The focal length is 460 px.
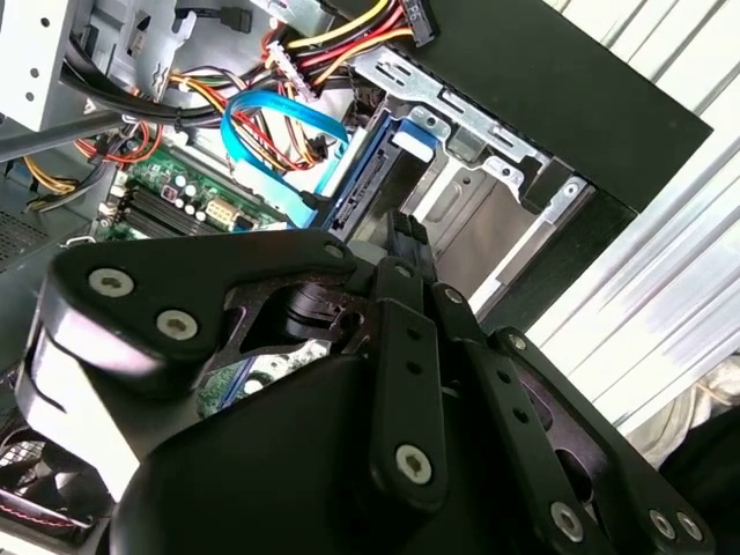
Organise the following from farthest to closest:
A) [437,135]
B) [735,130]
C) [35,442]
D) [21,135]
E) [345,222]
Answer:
[35,442], [735,130], [21,135], [345,222], [437,135]

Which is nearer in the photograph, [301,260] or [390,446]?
[390,446]

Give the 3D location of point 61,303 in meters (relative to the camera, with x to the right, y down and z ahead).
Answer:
(-0.045, 0.004, 0.067)

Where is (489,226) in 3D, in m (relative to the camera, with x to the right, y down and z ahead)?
(0.075, -0.031, 0.285)

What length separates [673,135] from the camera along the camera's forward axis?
154 mm

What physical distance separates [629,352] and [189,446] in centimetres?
42.1

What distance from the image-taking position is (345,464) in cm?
6.9

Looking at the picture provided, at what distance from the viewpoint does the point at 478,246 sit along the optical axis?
0.290 m

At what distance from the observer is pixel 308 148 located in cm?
27.6

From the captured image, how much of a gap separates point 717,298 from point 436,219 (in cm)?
23.8

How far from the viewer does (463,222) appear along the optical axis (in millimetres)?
351

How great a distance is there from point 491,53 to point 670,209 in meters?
0.267

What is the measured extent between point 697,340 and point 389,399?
0.416m

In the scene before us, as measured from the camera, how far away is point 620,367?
40.4cm

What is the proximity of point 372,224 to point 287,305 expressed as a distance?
96 millimetres

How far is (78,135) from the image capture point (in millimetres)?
265

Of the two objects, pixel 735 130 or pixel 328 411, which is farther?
pixel 735 130

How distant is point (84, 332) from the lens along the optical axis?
6.7 centimetres

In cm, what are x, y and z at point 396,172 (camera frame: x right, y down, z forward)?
(1.1, -4.2, 18.9)

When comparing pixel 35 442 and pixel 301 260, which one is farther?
pixel 35 442

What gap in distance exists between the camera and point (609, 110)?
153 mm

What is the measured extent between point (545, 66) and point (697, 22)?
221 mm

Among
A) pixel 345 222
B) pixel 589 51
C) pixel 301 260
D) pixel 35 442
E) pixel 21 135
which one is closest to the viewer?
pixel 301 260
